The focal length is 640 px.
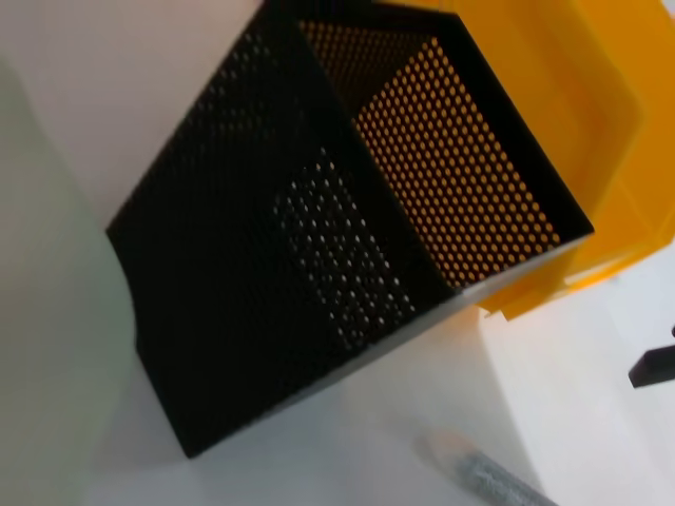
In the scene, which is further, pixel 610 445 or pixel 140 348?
pixel 610 445

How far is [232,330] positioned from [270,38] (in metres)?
0.07

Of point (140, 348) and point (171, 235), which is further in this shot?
point (140, 348)

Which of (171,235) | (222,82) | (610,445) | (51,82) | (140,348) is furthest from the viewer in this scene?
(610,445)

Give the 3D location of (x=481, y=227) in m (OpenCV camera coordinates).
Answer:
(0.044, -0.008, 0.187)

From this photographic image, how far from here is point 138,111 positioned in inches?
9.59

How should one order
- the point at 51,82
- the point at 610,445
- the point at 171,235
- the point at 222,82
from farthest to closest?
the point at 610,445 > the point at 51,82 > the point at 171,235 > the point at 222,82

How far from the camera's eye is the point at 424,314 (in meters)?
0.12

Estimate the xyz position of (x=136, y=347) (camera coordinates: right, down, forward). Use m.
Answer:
(-0.058, 0.027, 0.193)

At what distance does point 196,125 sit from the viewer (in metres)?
0.15

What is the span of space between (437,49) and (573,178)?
0.07m

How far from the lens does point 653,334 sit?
1.338 ft

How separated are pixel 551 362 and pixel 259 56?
0.811 ft

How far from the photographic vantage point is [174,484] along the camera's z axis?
0.597 ft

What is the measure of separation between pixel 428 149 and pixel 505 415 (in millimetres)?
144

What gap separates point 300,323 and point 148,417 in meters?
0.07

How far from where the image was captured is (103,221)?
0.689ft

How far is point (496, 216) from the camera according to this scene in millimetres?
183

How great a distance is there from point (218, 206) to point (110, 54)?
12.9 cm

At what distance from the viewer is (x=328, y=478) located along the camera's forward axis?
21.3cm

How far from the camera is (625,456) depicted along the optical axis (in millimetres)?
323

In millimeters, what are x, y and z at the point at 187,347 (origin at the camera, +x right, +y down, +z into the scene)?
(-39, 25, 175)
